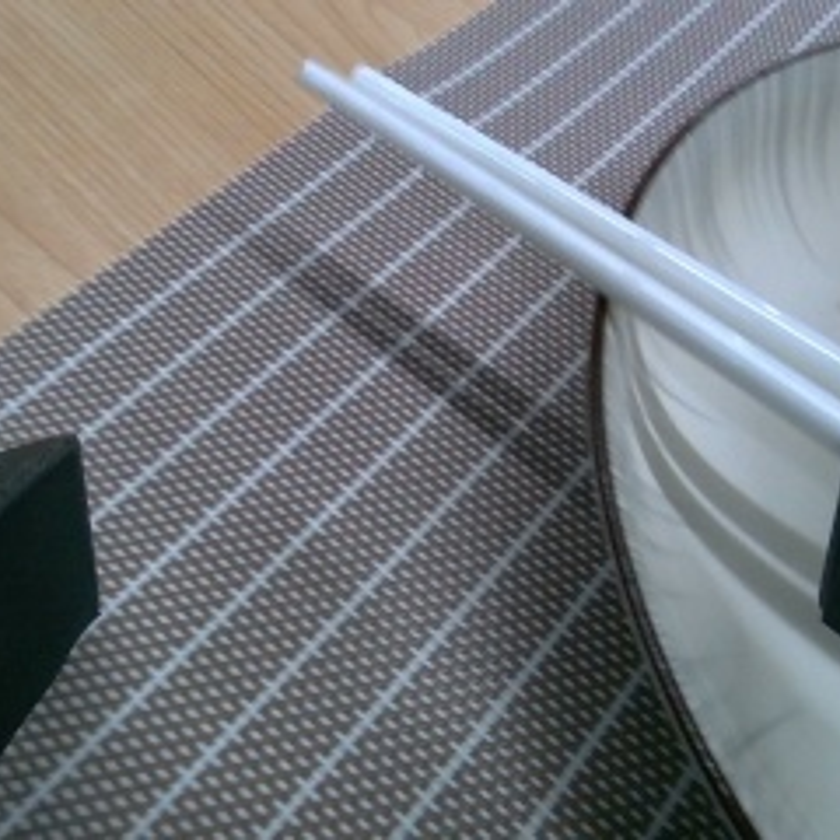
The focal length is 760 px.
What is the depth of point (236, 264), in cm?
14.3
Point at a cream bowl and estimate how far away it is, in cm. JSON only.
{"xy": [803, 190], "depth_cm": 14.0}
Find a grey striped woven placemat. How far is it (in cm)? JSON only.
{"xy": [358, 673], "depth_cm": 11.0}
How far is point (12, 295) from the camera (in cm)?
13.7
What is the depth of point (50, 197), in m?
0.149
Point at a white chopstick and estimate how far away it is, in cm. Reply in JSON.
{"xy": [834, 393], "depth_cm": 8.5}
